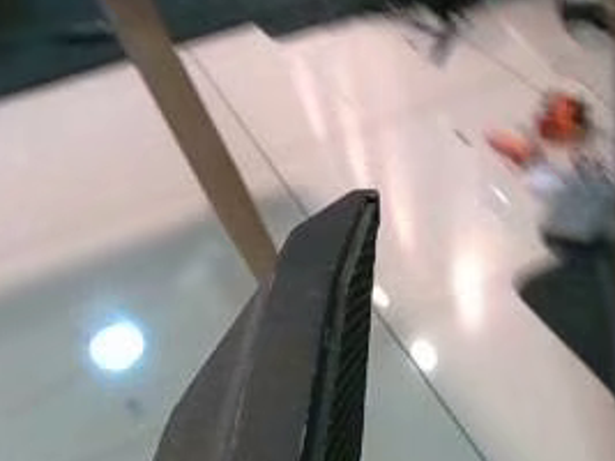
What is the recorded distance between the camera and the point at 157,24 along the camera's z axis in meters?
0.946

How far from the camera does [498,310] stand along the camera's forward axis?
1259 mm

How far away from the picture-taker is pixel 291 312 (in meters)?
0.086

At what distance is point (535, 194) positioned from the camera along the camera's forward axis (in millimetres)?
1440

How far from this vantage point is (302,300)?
0.087 m

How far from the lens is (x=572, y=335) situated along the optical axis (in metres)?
1.177

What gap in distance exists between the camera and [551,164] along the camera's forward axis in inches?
58.54
